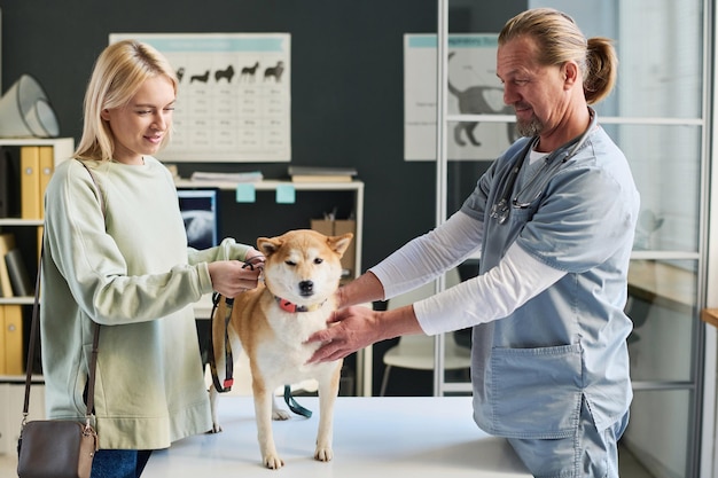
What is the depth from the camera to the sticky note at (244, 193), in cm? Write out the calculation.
Opposite edges: (245, 183), (245, 203)
Physical span across the line of sight ≈ 7.6 cm
Span in the image = 203 − 183 = 20 px
Focal length ≈ 1820 px
Depth = focal length × physical span ÷ span in the image = 1820 × 7.6 ÷ 20 = 691.6 cm
